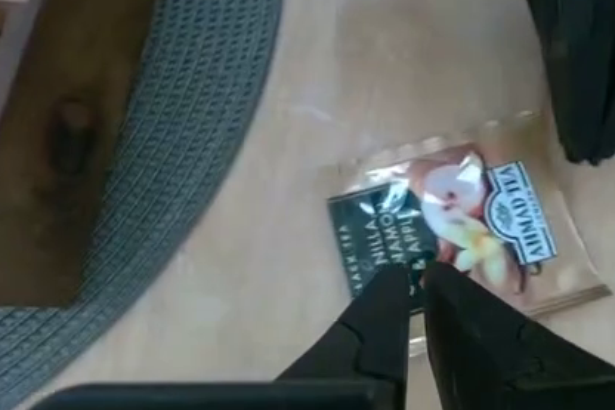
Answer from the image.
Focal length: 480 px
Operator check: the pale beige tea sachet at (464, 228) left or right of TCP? Compared with the jaws, the pale beige tea sachet at (464, 228) is off to the right.
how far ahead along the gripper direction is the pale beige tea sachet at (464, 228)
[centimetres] For the fingertips to be even with the pale beige tea sachet at (464, 228), the arm must advance 4.7 cm.
